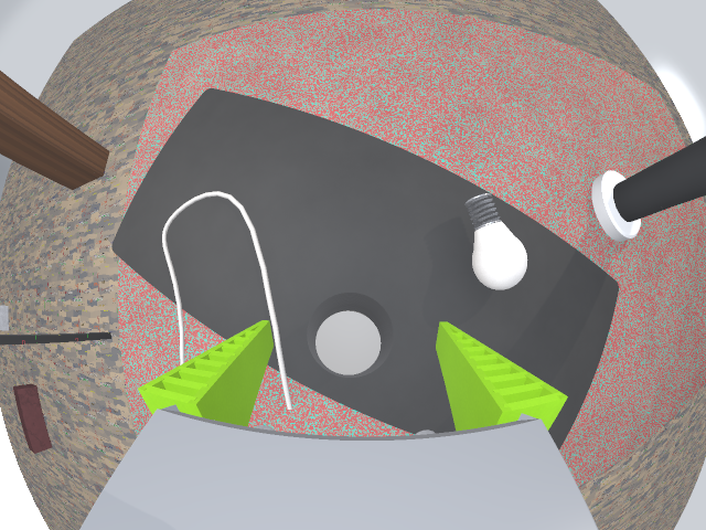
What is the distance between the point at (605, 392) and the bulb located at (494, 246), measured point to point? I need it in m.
0.258 m.
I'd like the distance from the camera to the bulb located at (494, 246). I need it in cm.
19.3 cm.
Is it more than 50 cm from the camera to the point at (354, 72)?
Nope.
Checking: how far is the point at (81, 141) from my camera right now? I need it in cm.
99.5 cm.
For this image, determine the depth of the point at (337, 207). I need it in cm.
24.4 cm.
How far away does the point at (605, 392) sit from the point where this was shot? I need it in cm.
21.0 cm.
